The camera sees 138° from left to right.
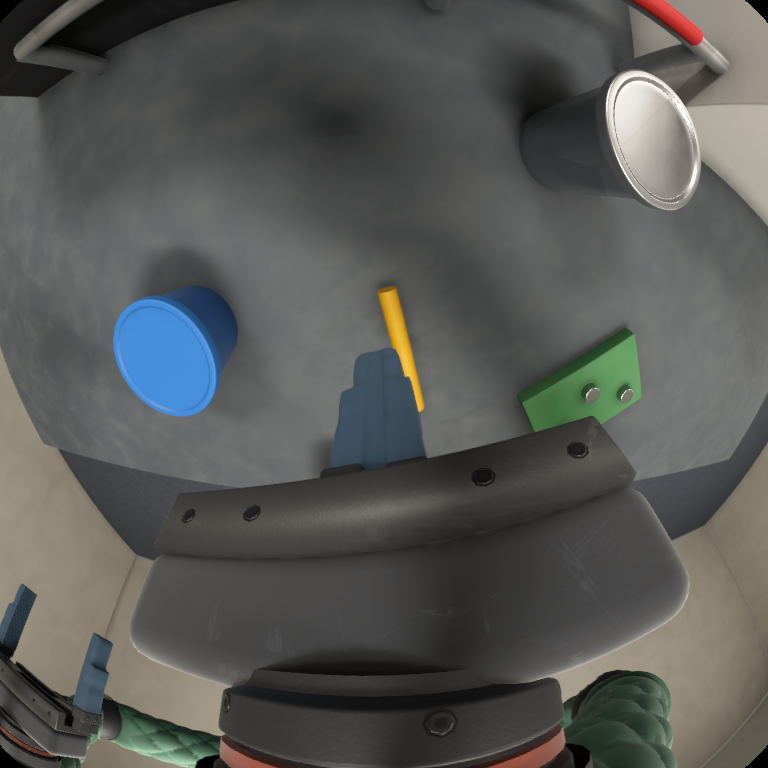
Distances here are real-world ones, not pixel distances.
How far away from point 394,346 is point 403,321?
0.077 feet

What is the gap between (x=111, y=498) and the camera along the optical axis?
6.019ft

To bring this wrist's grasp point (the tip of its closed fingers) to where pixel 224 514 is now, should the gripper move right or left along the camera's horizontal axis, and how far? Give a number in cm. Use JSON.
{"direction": "left", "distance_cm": 3.6}

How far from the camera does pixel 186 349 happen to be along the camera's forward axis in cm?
20.1

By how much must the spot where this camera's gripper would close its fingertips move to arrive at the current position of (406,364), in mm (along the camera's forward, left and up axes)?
(123, -21, 9)

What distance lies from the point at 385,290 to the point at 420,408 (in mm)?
118

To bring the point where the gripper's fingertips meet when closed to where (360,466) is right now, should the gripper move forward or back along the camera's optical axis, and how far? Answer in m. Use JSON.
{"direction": "back", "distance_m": 0.070}

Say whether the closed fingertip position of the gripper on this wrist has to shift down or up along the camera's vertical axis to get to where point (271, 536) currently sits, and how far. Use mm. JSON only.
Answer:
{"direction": "down", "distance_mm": 39}

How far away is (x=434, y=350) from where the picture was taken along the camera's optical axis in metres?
0.286

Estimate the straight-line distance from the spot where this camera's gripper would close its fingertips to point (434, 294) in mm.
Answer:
133

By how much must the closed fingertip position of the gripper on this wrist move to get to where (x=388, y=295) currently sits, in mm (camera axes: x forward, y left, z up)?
(90, -5, 62)

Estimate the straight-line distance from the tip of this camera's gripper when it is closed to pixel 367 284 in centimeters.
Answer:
12.5

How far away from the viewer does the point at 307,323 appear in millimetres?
269

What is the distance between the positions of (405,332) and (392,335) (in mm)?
11

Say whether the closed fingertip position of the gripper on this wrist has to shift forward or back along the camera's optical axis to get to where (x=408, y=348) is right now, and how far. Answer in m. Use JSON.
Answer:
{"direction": "forward", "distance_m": 0.117}

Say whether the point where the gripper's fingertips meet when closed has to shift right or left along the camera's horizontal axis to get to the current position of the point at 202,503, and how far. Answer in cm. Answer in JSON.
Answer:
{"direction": "left", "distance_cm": 4.5}

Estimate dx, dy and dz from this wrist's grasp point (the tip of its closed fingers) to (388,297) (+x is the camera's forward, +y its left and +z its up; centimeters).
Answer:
(9.0, -0.5, 6.0)

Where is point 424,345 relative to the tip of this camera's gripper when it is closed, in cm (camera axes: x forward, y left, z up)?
(13.1, -3.8, 2.7)

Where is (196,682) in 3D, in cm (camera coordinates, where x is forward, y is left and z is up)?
(152.1, 162.6, -258.8)

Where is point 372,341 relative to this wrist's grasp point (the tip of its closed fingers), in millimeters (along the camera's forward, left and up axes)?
(128, 9, 30)
